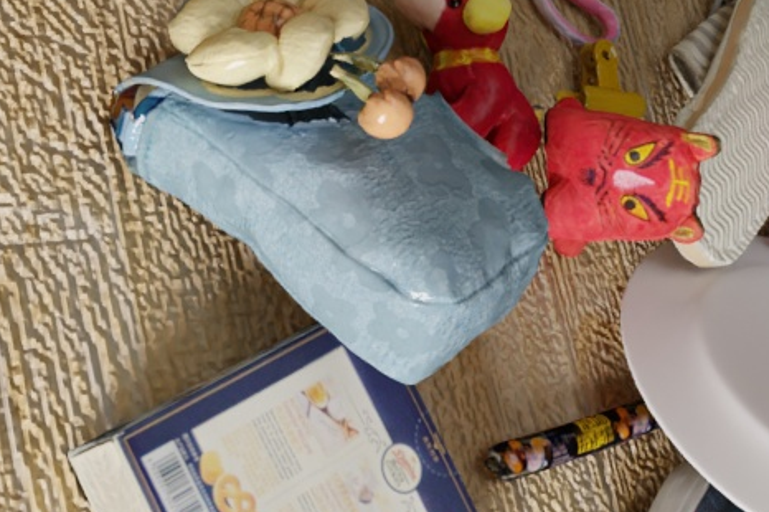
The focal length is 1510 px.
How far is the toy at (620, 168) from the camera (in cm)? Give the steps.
Opposite edges: (542, 149), (719, 149)
Real size ~ 9.6 cm
Apparent size = 719 - 542 = 177 px
Distance from the camera = focal length * real size / apparent size = 1510 * 9.6 / 177 = 81.9 cm
